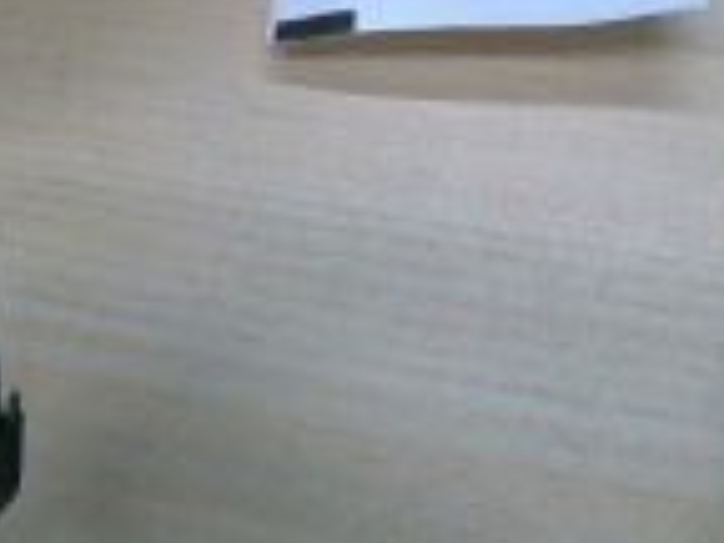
What's the z-distance of pixel (294, 153) from the camera?
Answer: About 12.5 centimetres.
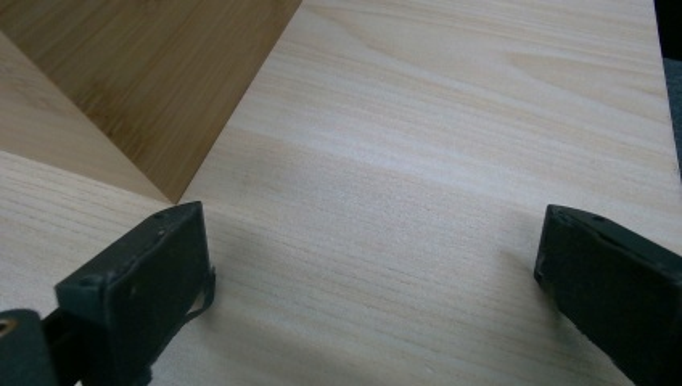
What's the z-distance of pixel (483, 200) from the camera?
Answer: About 10.9 centimetres.
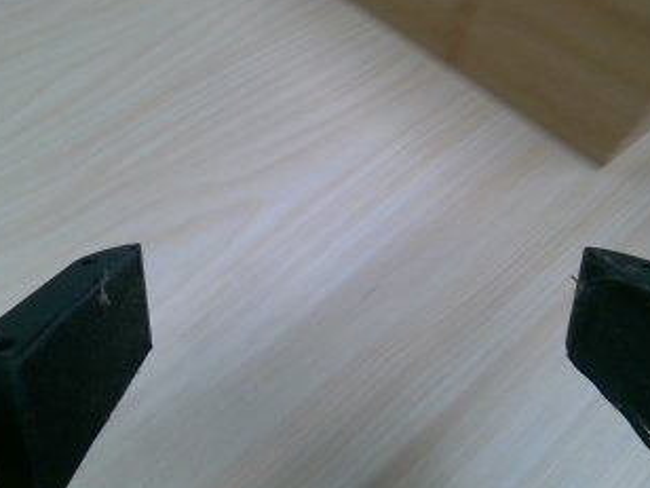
What's the z-distance of pixel (509, 273) from the camera?
Answer: About 17.2 centimetres.
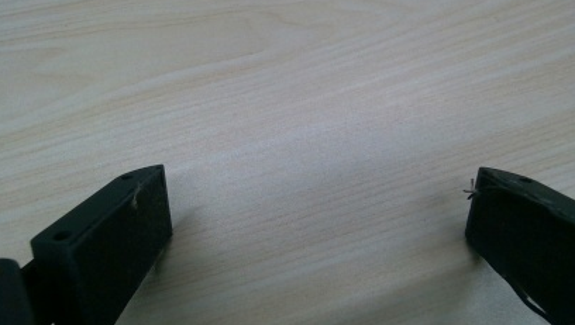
What's the z-distance of pixel (296, 270) from the camera?
Answer: About 10.0 centimetres.
